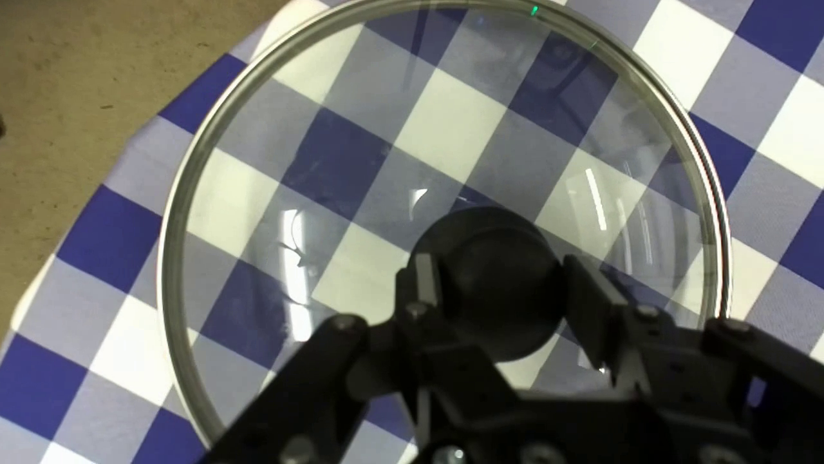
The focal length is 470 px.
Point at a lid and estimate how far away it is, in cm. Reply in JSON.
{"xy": [335, 161], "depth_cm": 23.4}
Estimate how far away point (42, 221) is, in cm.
101.2
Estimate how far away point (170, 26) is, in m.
0.975
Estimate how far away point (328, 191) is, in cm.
23.5
